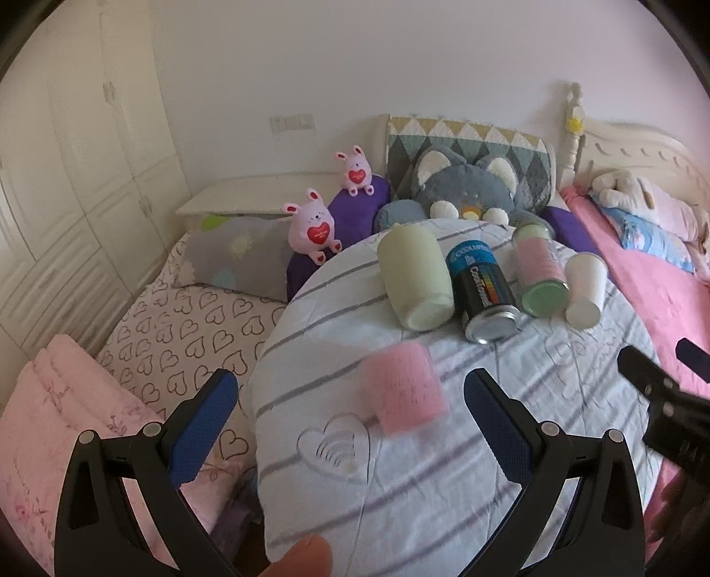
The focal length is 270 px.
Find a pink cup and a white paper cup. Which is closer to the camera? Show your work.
Pink cup: at (403, 385), depth ≈ 19.7 cm
White paper cup: at (580, 307), depth ≈ 24.8 cm
Compare the depths: 19.7 < 24.8
Closer: pink cup
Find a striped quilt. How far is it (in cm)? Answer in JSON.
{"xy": [410, 505], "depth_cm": 16.7}
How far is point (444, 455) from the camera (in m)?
0.195
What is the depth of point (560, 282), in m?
0.248
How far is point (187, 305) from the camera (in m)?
0.994
